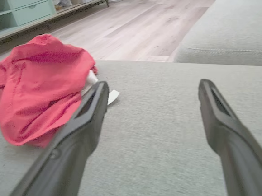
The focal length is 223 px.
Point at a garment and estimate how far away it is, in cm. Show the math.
Location: (37, 87)
Edges: (1, 132), (69, 44)
Span in the image = √((69 − 1)² + (132 − 44)²) = 111 px
Real span ≈ 15.6 cm
Distance = focal length × real span / span in the image = 223 × 15.6 / 111 = 31.3 cm
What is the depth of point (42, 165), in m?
0.066
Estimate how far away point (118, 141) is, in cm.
25.4
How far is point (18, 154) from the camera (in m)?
0.264
